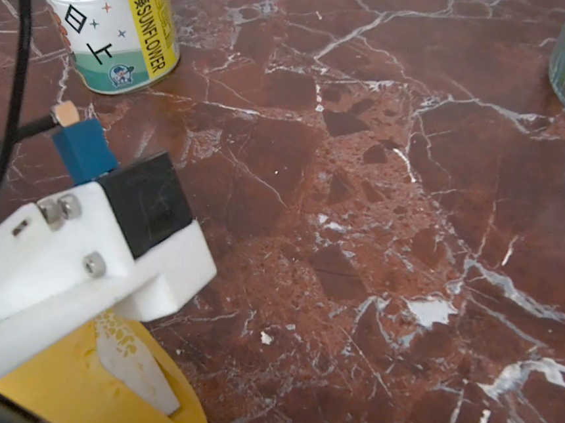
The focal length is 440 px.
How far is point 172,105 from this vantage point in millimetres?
310

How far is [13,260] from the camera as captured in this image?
0.115 m

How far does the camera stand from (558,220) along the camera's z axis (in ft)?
0.803

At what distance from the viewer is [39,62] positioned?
350 mm

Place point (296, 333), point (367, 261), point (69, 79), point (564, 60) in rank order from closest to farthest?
1. point (296, 333)
2. point (367, 261)
3. point (564, 60)
4. point (69, 79)

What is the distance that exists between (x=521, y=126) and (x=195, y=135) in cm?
20.4

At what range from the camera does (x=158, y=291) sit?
13.5 centimetres

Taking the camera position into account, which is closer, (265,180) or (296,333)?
(296,333)

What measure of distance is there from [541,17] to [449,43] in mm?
77

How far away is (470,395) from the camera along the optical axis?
0.190 meters

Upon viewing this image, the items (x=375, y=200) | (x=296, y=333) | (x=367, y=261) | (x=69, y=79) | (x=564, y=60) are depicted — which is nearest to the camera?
(x=296, y=333)

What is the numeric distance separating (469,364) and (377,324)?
1.60 inches

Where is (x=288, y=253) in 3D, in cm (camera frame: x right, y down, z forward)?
(0.2, 2.1, 23.4)

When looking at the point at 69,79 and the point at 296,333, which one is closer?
the point at 296,333

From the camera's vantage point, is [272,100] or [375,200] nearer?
[375,200]

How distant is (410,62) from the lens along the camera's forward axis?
0.332 m

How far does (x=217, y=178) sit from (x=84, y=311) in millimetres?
159

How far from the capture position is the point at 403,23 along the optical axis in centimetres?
36.3

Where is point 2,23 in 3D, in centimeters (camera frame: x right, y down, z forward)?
(-25.8, -16.1, 39.1)

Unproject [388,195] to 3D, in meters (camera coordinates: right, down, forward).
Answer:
(0.058, -0.008, 0.257)

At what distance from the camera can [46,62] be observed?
0.350 metres

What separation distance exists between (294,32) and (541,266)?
0.784ft

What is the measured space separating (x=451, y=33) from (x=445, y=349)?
0.242m
